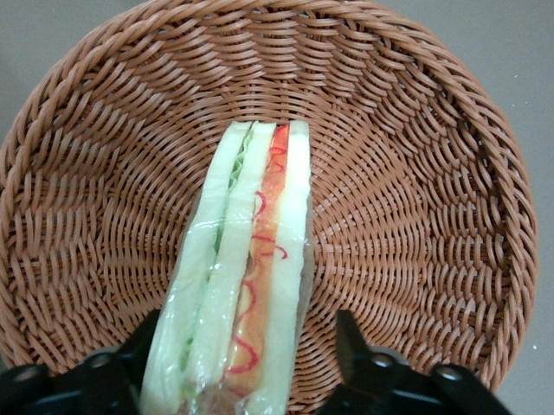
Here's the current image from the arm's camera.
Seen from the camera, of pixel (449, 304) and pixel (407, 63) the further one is pixel (449, 304).
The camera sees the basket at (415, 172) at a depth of 213 mm.
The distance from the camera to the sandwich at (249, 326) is 119 mm.
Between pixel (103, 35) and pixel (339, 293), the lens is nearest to pixel (103, 35).
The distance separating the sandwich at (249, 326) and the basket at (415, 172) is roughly 150 mm.
